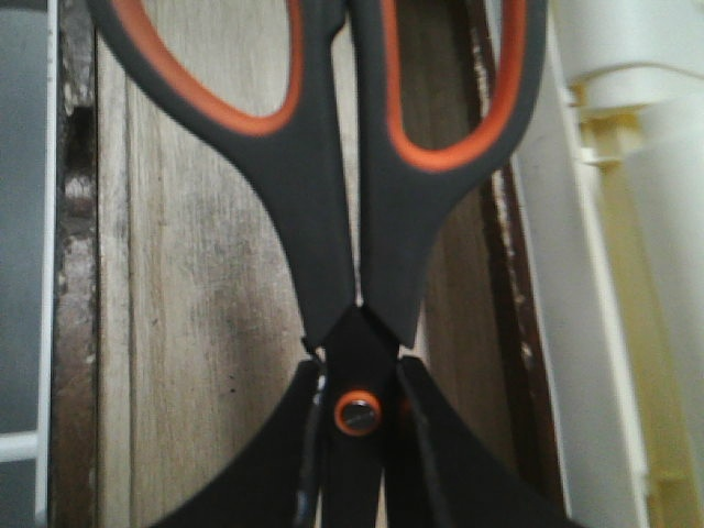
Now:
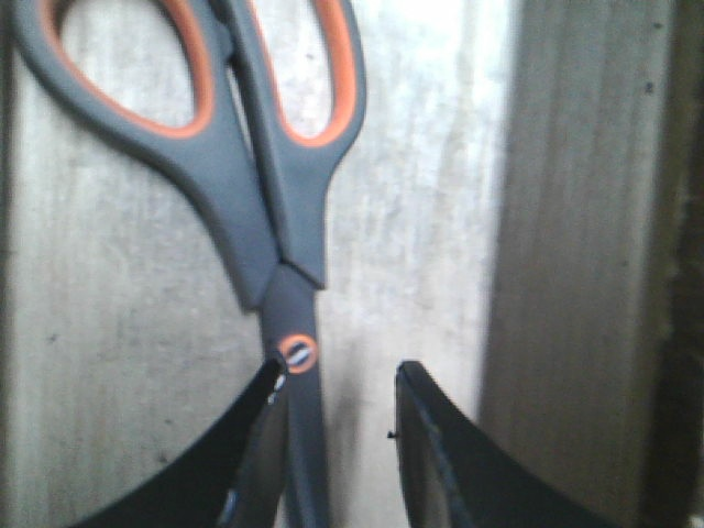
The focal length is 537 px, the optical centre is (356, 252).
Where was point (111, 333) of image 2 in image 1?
[186, 317]
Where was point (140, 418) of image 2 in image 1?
[205, 370]
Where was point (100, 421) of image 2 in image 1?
[182, 371]
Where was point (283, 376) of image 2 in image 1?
on the gripper
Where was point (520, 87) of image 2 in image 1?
hidden
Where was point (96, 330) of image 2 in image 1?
[177, 315]
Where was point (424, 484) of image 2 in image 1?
on the gripper
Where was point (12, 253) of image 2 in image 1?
[130, 271]
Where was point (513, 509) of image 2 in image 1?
on the gripper
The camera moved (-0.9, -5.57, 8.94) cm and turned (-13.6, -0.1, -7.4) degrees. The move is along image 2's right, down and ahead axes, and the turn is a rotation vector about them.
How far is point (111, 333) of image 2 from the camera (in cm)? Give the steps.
Same point in image 1: (186, 317)
Lens distortion: small
Corrected for the turn = (186, 317) rotated by (13.6, 0.1, 7.4) degrees = (188, 167)
Shift in y = 167 - 333 = -166 px
Pixels from centre = 167 - 252 = -85 px
Depth = (focal length * move down - pixels from centre * move ahead) / shift = (537 * (-5.57) - (-85) * 8.94) / (-166) = (-2991.09 - (-759.9)) / (-166) = -2231.19 / (-166) = 13.4 cm
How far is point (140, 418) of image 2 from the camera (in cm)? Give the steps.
Same point in image 1: (205, 370)
Lens distortion: small
Corrected for the turn = (205, 370) rotated by (13.6, 0.1, 7.4) degrees = (203, 221)
Shift in y = 221 - 418 = -197 px
Pixels from centre = 221 - 252 = -31 px
Depth = (focal length * move down - pixels from centre * move ahead) / shift = (537 * (-5.57) - (-31) * 8.94) / (-197) = (-2991.09 - (-277.14)) / (-197) = -2713.95 / (-197) = 13.8 cm
